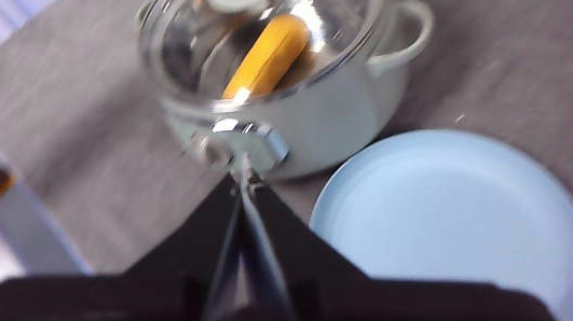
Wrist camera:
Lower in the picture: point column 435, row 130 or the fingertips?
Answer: The fingertips are lower in the picture.
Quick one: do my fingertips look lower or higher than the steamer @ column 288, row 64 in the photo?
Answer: In the photo, the fingertips appear lower than the steamer @ column 288, row 64.
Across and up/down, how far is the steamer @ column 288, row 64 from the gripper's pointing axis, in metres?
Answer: Go 0.048 metres right and 0.084 metres down.
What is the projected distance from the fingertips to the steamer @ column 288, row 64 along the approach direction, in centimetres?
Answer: About 35.7 centimetres.
